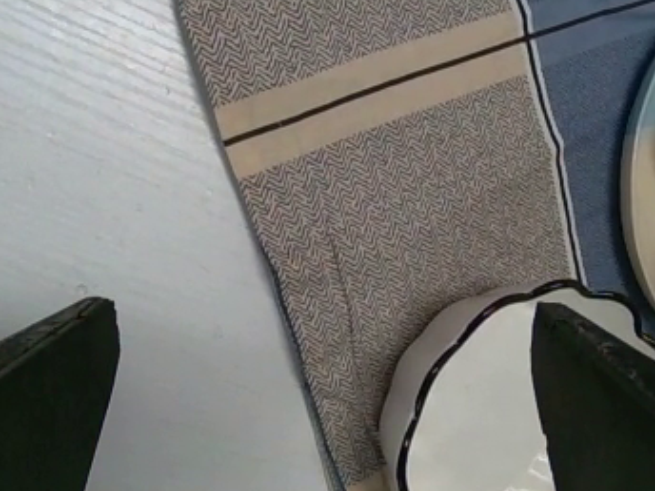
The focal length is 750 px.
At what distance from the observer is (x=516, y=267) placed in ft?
1.13

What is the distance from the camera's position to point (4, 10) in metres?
0.25

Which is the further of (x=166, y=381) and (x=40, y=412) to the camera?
(x=166, y=381)

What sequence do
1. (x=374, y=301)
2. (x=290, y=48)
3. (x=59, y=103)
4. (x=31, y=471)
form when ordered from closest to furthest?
(x=31, y=471)
(x=59, y=103)
(x=290, y=48)
(x=374, y=301)

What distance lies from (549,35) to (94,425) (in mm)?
275

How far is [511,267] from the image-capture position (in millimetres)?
344

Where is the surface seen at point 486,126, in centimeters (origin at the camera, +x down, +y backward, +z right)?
(-5.2, -32.7, 7.0)

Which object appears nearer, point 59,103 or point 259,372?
point 59,103

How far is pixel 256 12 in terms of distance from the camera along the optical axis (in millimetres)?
281

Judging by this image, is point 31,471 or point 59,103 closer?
point 31,471

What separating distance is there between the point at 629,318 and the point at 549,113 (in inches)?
3.90

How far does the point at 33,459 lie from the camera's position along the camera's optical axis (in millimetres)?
111

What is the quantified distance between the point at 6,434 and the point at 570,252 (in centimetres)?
30.1

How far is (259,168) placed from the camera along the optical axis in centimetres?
28.9

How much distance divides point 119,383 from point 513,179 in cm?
18.7

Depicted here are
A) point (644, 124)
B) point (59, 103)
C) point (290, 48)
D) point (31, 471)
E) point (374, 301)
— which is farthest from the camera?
point (644, 124)

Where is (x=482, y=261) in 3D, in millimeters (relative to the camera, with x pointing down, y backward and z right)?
(7, -336, 70)

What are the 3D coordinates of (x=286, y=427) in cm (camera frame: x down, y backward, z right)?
(7.5, -31.0, -1.7)

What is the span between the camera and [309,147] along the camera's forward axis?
11.67 inches

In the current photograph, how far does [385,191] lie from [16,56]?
0.485 feet

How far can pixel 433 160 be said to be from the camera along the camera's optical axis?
1.044 ft

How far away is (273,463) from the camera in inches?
12.20

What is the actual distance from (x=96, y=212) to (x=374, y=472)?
0.526 ft
